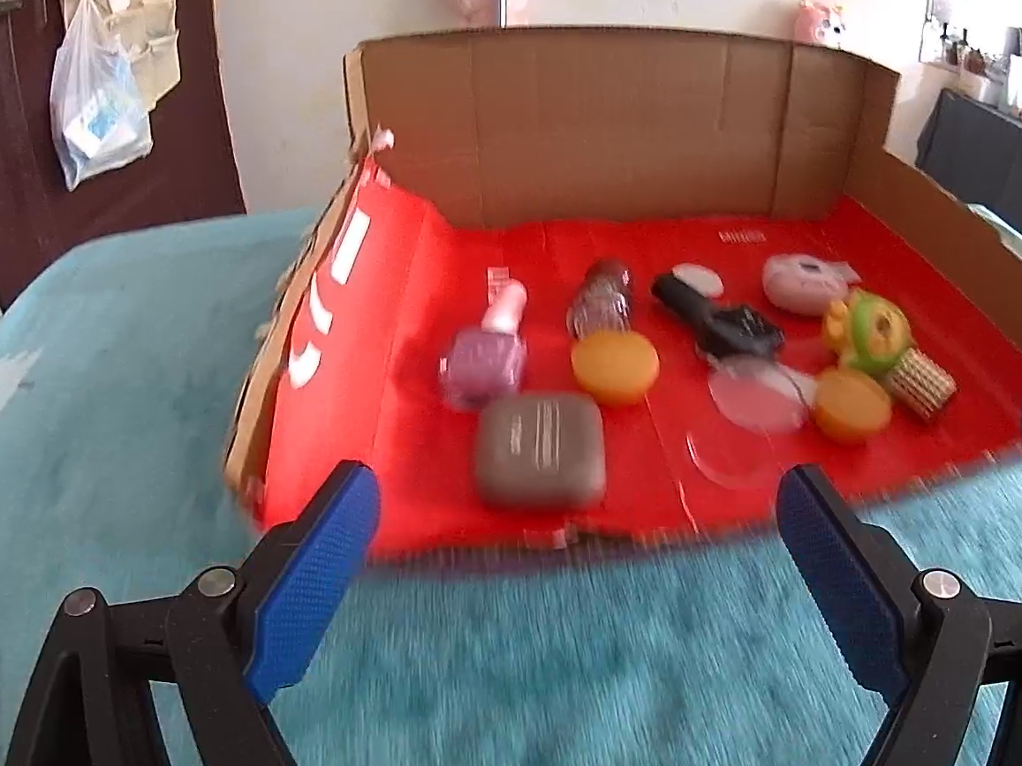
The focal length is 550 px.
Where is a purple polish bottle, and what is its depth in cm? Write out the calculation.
Pixel: (483, 364)
Edges: (452, 344), (525, 346)
Size in pixels = √((525 - 452)² + (346 - 344)²) = 73 px
Real size ≈ 3.2 cm
Depth = focal length · real size / size in pixels = 550 · 3.2 / 73 = 24.1 cm
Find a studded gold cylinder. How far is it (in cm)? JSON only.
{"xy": [920, 383], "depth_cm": 22.2}
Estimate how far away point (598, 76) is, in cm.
31.7
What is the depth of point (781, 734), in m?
0.12
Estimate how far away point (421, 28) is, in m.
1.04
